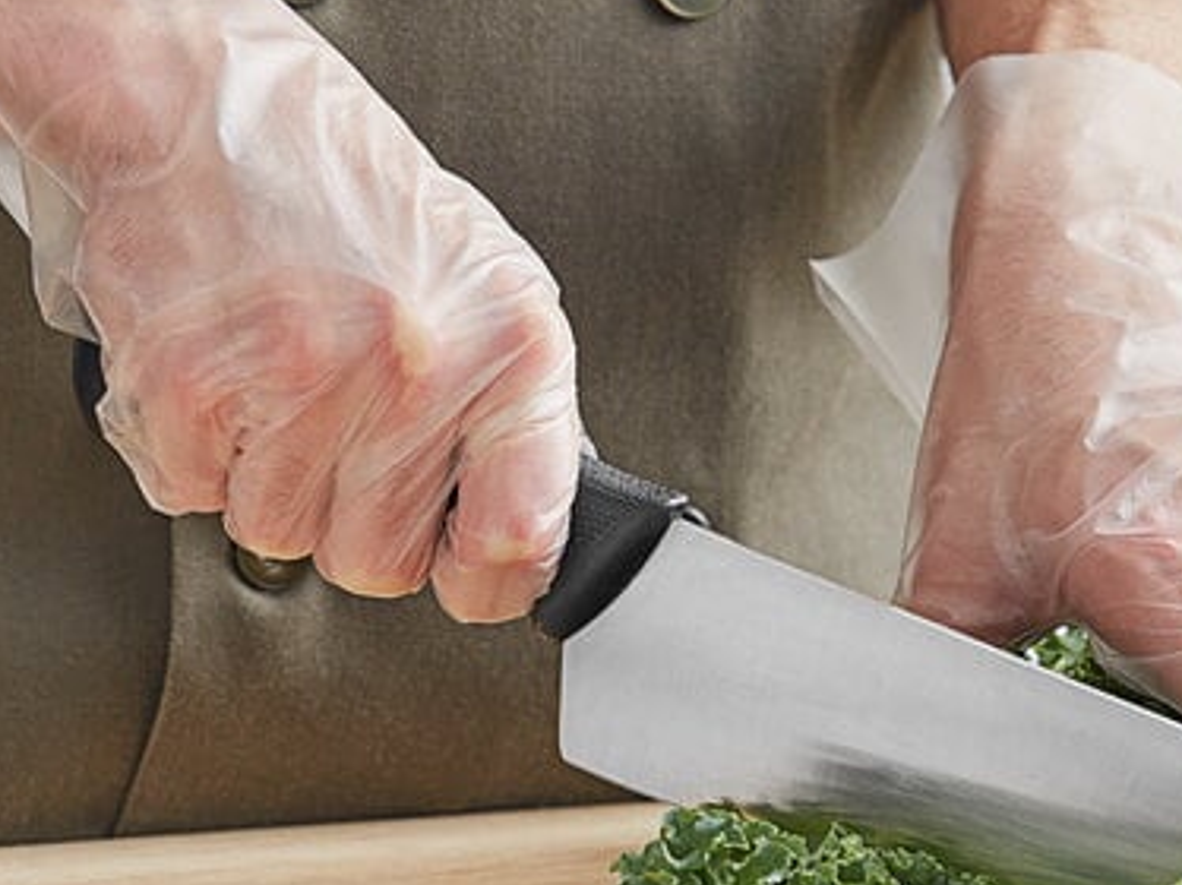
Query: the depth at the clear plastic glove near (1180, 459) (centimeters)? Round it.
Result: 110
Query: How far away from the viewer does the black knife handle sit (centimeters)? Round it.
Result: 105
Query: If you measured straight from the black knife handle near (608, 542) to the clear plastic glove near (1180, 459) with a ruler, what would you get (centimeters)? Round it.
Result: 13
